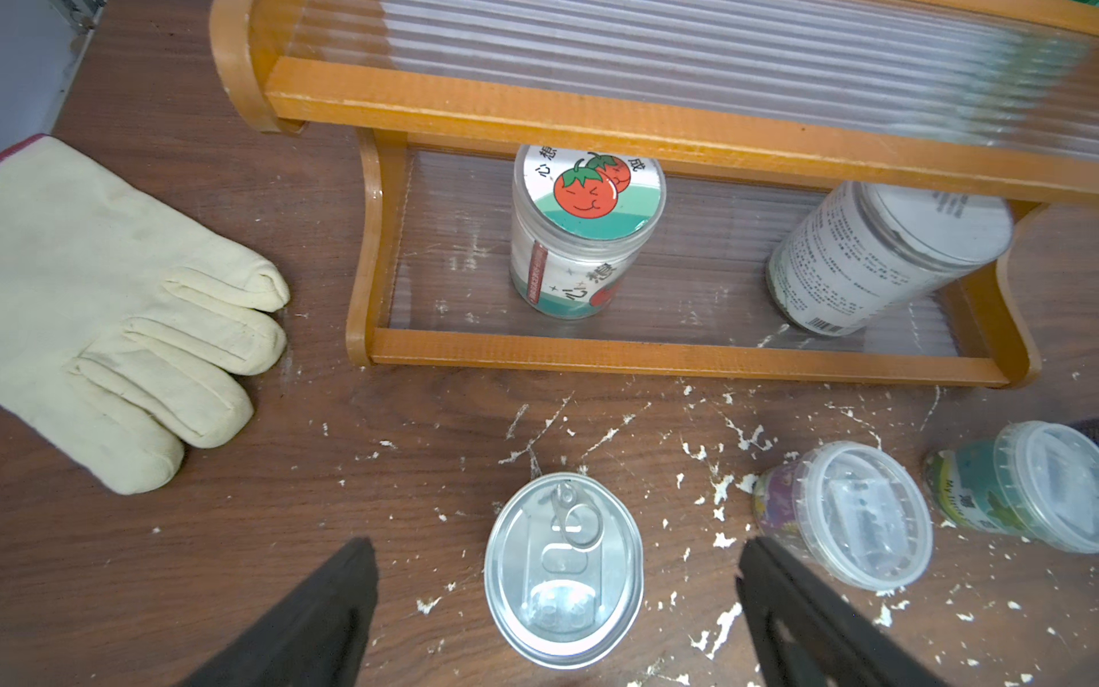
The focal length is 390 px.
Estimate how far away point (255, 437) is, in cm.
23.6
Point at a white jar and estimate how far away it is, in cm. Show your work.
Position in the image: (589, 198)
Edges: (512, 227), (644, 242)
Size in the image = √((644 - 512)² + (242 - 227)²) = 133 px
Real size ≈ 7.3 cm
Distance = focal length × real size / size in the image = 390 × 7.3 / 133 = 21.4 cm
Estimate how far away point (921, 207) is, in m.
0.213
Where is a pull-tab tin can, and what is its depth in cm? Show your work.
Position in the image: (562, 556)
Edges: (484, 571), (642, 571)
Size in the image = 642 - 484 = 158 px
Real size ≈ 7.4 cm
Distance = focal length × real size / size in the image = 390 × 7.4 / 158 = 18.3 cm
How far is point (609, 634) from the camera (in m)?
0.172
